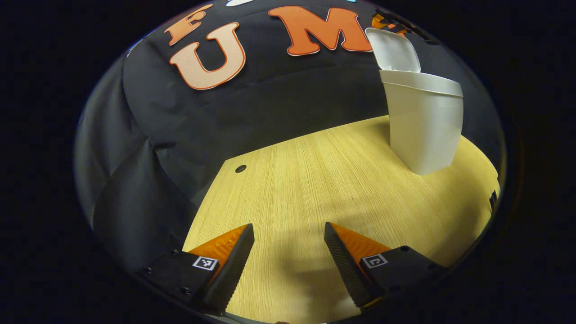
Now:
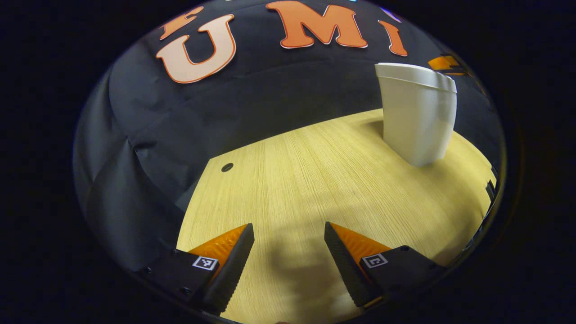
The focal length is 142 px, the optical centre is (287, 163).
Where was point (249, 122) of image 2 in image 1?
[262, 127]
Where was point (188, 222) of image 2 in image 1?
[200, 216]
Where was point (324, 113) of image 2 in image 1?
[334, 118]
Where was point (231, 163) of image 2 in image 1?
[245, 165]
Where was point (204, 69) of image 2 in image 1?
[218, 77]
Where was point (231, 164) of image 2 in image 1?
[244, 166]
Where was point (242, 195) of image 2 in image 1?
[251, 194]
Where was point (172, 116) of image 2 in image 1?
[190, 120]
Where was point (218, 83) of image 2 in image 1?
[232, 91]
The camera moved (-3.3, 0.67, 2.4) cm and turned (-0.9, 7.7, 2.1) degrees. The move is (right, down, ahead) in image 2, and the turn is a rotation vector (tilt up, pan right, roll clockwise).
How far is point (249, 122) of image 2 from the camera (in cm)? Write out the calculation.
Match in image 1: (262, 127)
Lens distortion: too large to triangulate
Estimated depth ≈ 44.0 cm
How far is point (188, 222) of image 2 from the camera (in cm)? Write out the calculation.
Match in image 1: (200, 216)
Lens distortion: too large to triangulate
Estimated depth ≈ 29.6 cm
